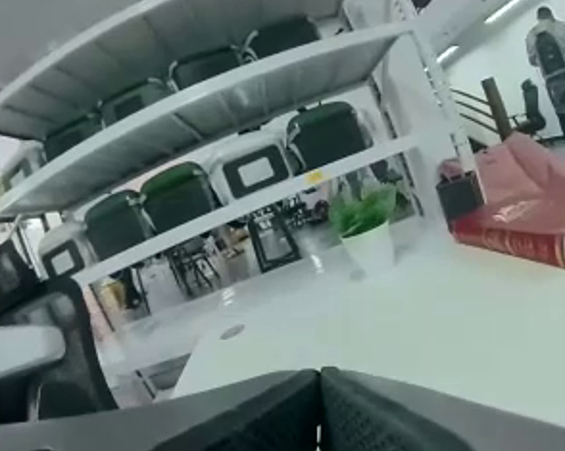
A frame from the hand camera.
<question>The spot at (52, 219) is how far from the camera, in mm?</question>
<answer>4920 millimetres.</answer>
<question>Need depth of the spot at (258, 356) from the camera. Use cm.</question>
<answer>47.8 centimetres.</answer>
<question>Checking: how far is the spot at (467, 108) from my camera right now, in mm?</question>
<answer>4260 millimetres.</answer>
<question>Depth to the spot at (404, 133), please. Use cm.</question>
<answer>147.1 centimetres.</answer>
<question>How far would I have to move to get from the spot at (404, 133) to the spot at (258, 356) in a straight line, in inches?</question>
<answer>56.2 inches.</answer>
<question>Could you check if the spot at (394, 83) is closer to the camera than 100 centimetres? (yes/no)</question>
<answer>No.</answer>
